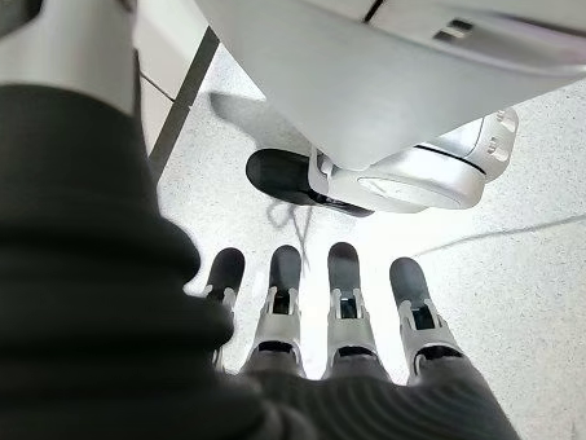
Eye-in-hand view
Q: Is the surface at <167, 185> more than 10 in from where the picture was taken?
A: Yep
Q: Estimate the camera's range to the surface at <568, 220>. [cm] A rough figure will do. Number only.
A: 53
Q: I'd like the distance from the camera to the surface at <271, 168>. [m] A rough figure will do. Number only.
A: 0.50
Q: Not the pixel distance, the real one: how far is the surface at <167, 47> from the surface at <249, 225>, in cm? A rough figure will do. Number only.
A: 24
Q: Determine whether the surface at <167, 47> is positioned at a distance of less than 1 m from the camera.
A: Yep
